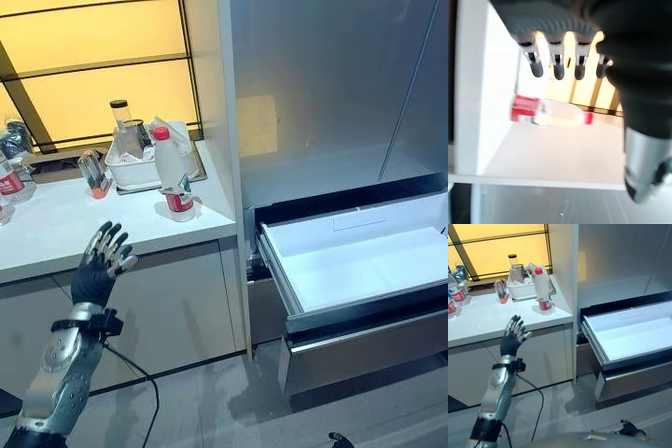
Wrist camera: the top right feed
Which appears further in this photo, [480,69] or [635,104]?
[480,69]

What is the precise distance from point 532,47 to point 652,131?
4.85 inches

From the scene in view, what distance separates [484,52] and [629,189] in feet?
0.703

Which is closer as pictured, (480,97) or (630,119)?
(630,119)

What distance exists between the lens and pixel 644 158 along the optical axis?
7.2 cm

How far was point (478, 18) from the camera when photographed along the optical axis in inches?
7.43

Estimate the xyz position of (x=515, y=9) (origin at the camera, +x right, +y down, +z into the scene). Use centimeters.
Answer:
(-2.0, -4.6, 7.2)

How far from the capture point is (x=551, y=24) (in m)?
0.078

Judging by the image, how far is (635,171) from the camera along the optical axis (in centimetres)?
7.8

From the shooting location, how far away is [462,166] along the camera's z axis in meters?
0.219

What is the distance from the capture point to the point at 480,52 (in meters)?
0.196

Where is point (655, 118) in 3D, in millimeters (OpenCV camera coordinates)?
(42, 3, 61)

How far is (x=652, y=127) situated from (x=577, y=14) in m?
0.058

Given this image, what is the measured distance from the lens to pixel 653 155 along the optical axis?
0.226ft

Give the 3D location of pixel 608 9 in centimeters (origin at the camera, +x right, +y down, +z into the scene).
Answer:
(1.7, -3.5, 5.1)

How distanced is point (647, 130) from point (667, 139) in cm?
1.0

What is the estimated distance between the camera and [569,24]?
76mm

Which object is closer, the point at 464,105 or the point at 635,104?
the point at 635,104

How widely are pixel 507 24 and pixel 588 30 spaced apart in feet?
0.149

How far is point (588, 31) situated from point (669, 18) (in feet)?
0.182

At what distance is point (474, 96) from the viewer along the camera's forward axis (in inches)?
8.03
